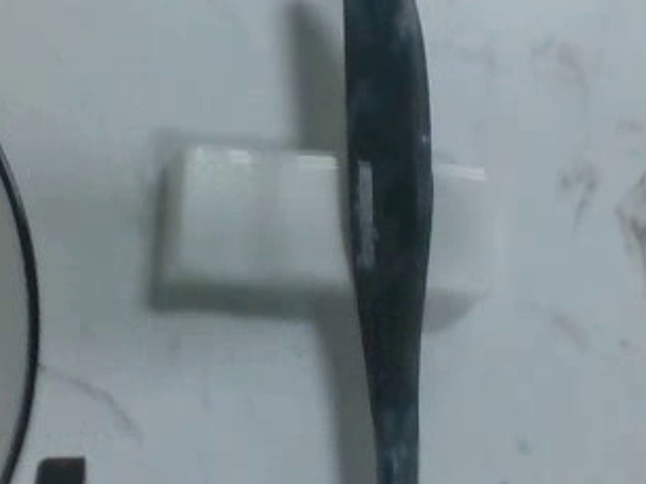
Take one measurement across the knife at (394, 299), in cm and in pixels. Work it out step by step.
Physical size ≈ 1.4 cm
Opposite edges: (357, 301), (424, 299)
Apparent size = √((424 - 357)² + (301 - 299)²) = 67 px
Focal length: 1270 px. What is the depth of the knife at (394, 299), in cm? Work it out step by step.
Distance from the camera = focal length × physical size / apparent size = 1270 × 1.4 / 67 = 26.5 cm
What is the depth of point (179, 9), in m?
0.29
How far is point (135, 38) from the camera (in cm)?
29.3
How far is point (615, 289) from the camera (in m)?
0.29
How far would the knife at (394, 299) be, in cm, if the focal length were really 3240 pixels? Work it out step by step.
Distance from the camera = focal length × physical size / apparent size = 3240 × 1.4 / 67 = 67.7 cm
